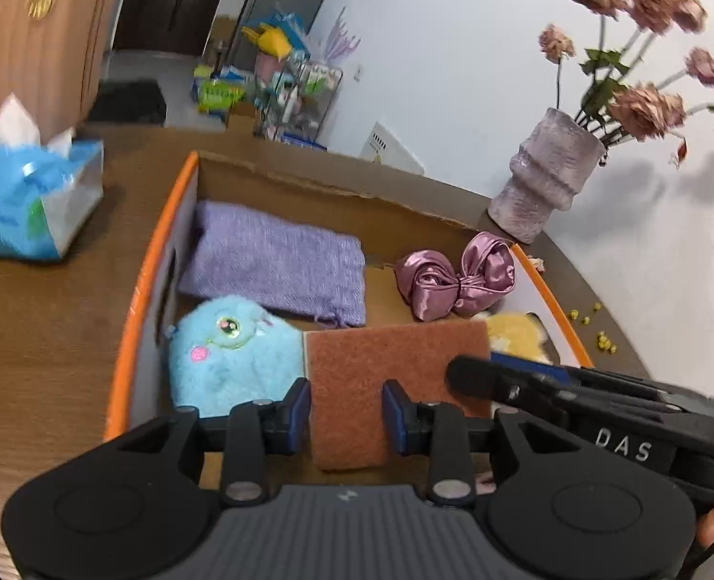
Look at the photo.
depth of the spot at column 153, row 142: 348 millimeters
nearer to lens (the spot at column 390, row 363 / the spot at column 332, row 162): The spot at column 390, row 363
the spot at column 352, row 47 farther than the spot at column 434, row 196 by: 1082 millimeters
